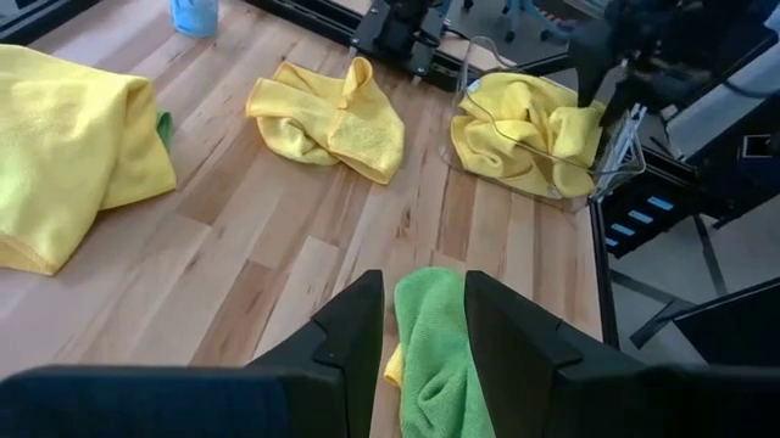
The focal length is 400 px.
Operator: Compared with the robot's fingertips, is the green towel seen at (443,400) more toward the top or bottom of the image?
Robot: bottom
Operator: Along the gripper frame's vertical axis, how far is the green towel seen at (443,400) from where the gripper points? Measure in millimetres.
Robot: 187 millimetres down
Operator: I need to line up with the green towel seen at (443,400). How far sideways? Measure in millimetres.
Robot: 30 millimetres to the right
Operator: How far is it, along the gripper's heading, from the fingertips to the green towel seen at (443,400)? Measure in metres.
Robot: 0.151 metres
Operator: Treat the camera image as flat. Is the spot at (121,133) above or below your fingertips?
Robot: above
